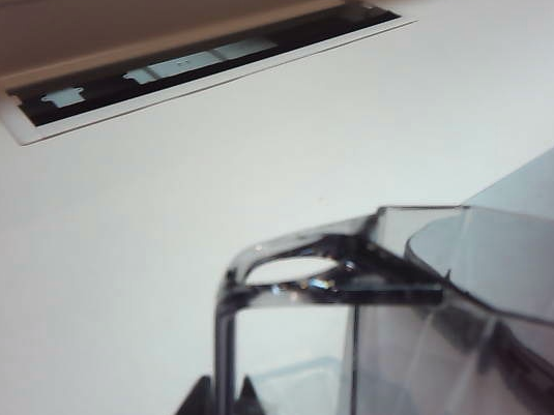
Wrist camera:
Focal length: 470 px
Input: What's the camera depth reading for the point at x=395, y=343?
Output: 198 millimeters.
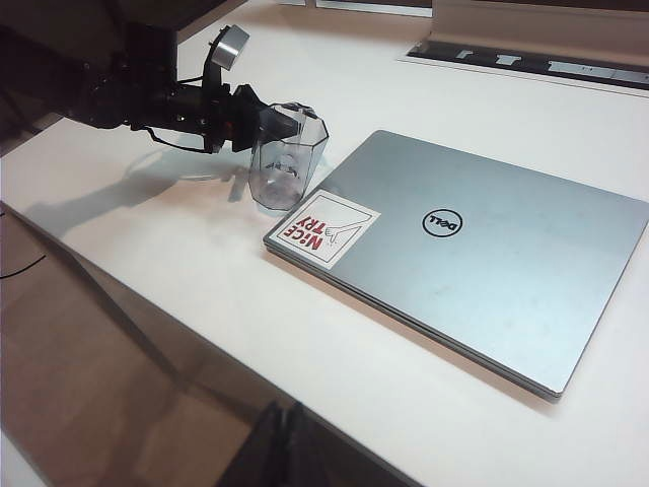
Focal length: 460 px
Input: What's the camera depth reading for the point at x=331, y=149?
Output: 637 millimeters.
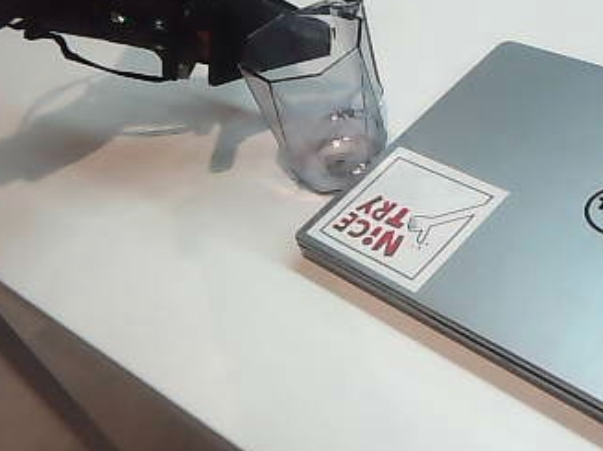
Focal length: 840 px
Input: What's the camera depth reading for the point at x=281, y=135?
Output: 553 millimeters.
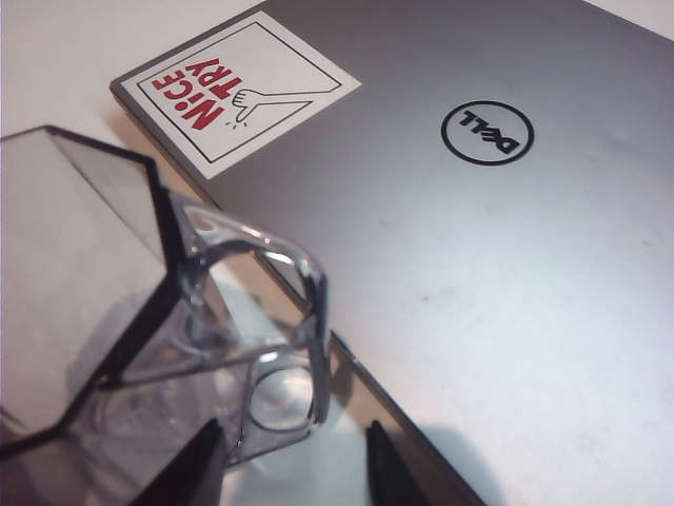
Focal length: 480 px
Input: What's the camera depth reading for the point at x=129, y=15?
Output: 324 millimeters.
